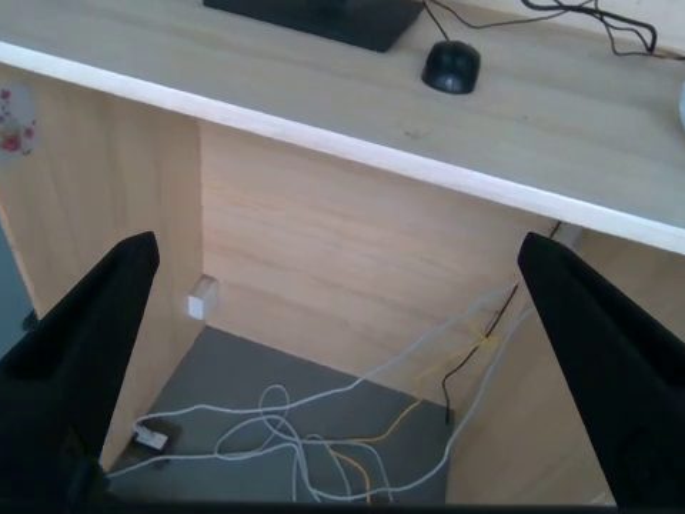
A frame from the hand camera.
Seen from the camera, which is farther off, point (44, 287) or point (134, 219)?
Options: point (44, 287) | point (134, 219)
point (134, 219)
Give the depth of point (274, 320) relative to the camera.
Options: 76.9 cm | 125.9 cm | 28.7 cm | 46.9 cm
125.9 cm
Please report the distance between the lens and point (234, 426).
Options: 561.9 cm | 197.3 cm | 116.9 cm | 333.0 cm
116.9 cm
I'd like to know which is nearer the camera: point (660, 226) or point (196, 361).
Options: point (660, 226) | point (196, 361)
point (660, 226)
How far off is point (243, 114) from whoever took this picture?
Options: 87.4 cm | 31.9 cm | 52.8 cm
31.9 cm
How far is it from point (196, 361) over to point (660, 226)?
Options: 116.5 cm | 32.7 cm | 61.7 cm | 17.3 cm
116.5 cm
